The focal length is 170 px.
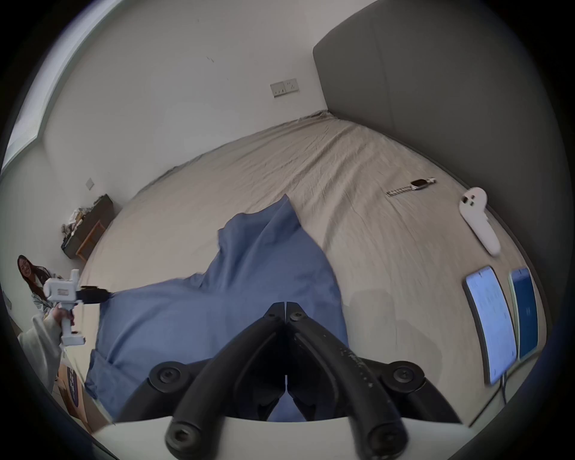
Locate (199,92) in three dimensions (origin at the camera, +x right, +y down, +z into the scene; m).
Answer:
(-0.593, -0.936, 0.793)

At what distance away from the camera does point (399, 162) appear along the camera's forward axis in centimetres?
36.0

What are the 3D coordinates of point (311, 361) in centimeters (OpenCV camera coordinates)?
(1.1, 5.9, 6.1)

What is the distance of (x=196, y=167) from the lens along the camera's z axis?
34.30 inches

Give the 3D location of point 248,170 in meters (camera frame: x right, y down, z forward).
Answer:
(-0.138, -0.211, 0.561)

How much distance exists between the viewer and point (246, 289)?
0.237m

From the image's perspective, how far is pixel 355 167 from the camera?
1.269 ft

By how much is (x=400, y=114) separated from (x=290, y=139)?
1.570 ft

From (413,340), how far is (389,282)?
0.082 metres

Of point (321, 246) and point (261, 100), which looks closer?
point (321, 246)

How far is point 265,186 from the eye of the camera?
1.436ft

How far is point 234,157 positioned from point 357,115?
611 millimetres

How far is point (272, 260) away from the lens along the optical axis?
260 mm

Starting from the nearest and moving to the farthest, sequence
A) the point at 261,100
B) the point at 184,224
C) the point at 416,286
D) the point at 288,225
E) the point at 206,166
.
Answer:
the point at 416,286
the point at 288,225
the point at 184,224
the point at 206,166
the point at 261,100

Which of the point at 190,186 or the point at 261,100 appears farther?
the point at 261,100

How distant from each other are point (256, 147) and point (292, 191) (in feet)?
1.677

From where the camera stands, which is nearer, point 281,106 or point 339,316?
point 339,316

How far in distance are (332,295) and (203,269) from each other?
235 mm

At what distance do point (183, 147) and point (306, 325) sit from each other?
1.429 metres

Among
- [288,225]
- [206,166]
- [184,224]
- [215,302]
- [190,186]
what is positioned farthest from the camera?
[206,166]

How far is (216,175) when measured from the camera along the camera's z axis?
0.637 meters

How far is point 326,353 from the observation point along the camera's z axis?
5.6cm

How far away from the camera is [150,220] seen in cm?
57.0
